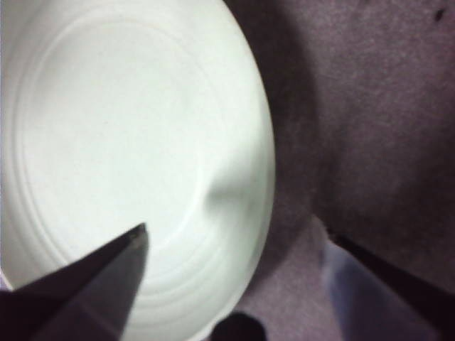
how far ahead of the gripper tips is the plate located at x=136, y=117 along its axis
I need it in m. 0.044 metres
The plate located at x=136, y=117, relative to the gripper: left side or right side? left
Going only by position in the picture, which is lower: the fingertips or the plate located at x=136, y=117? the fingertips
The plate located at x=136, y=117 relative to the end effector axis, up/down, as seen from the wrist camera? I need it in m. up: 0.039 metres
